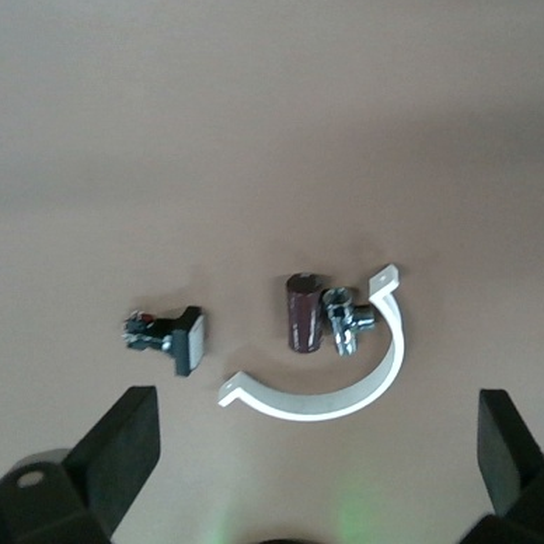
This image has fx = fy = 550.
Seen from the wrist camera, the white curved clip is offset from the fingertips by 2.1 inches to the left.
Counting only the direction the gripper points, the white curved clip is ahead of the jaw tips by 12.4 inches.
